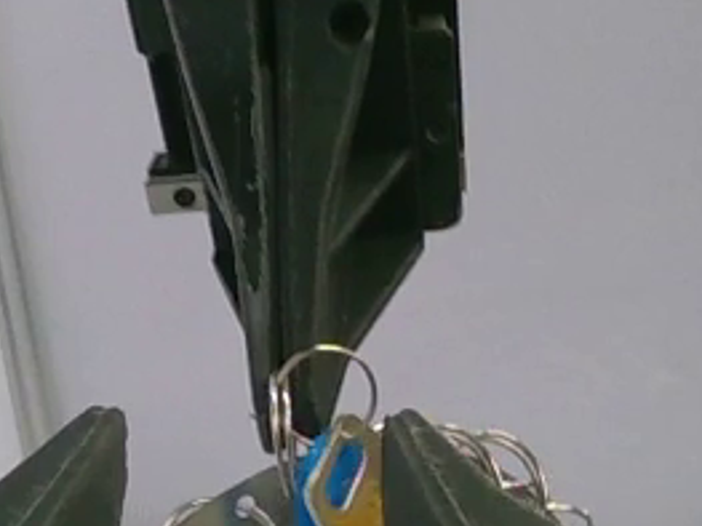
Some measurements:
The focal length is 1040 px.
In this image, the depth of the point at (668, 102) is roughly 771 millimeters.
In this image, the depth of the point at (121, 377) is roughly 985 millimeters.
In this image, the depth of the point at (140, 457) is roughly 994 millimeters.
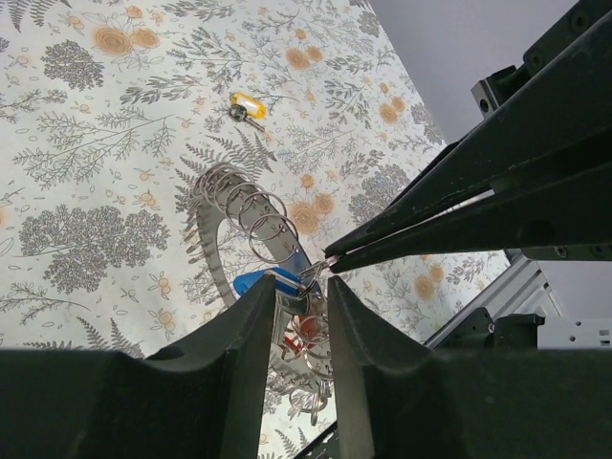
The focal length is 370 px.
In this image, the depth of the point at (63, 65) is roughly 402 millimeters.
In this image, the depth of the point at (469, 265) is roughly 636 millimeters.
In this image, the depth of the point at (455, 22) is roughly 682 millimeters.
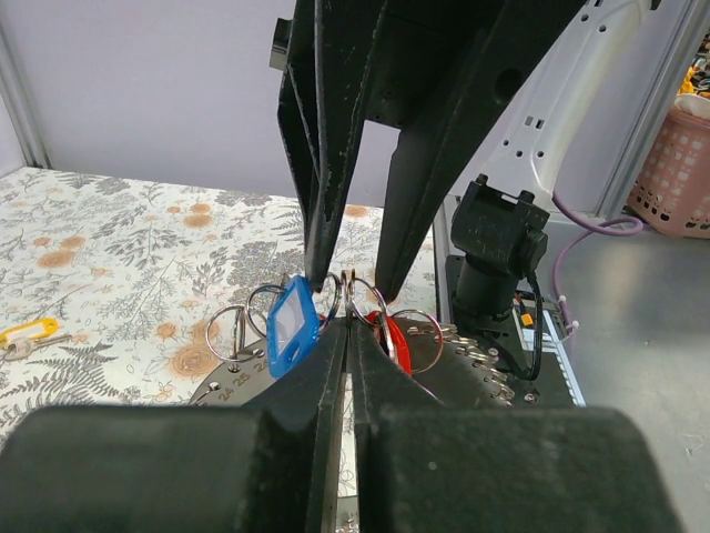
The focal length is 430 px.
In this image, the depth of the point at (509, 501) is roughly 30 millimeters.
In this image, the depth of the point at (295, 261) is roughly 564 millimeters.
In this image, the depth of the point at (350, 39) is roughly 112 millimeters.
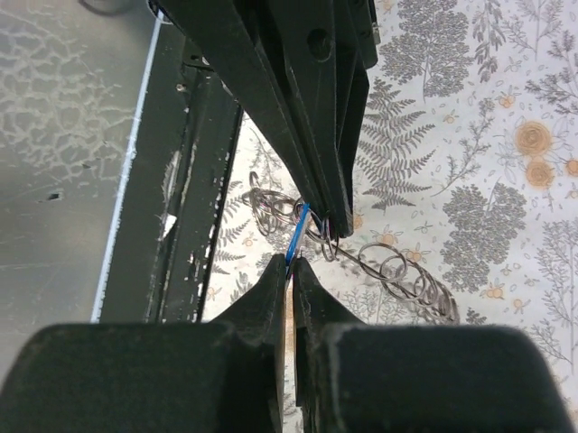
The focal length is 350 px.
In this image, the depth of the point at (455, 41) is roughly 412 millimeters.
In this image, the depth of the point at (111, 233) is roughly 433 millimeters.
In this image, the depth of the point at (347, 246) is roughly 408 millimeters.
